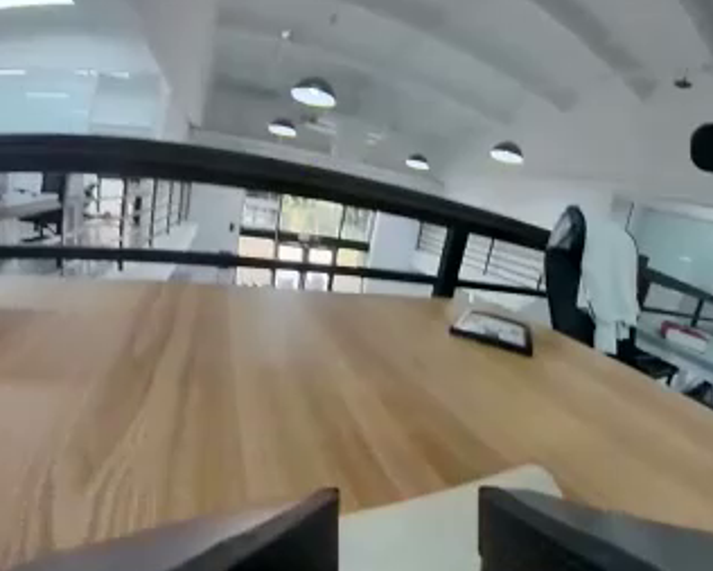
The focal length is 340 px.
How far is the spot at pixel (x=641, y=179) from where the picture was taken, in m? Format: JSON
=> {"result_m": 3.625}
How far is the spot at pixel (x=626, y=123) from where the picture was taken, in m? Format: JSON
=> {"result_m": 3.751}
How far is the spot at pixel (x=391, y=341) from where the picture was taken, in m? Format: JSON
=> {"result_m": 0.504}
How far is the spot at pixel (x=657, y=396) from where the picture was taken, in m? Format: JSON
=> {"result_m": 0.429}
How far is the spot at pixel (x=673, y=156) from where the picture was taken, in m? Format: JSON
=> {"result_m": 3.199}
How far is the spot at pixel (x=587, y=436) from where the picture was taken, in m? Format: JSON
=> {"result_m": 0.300}
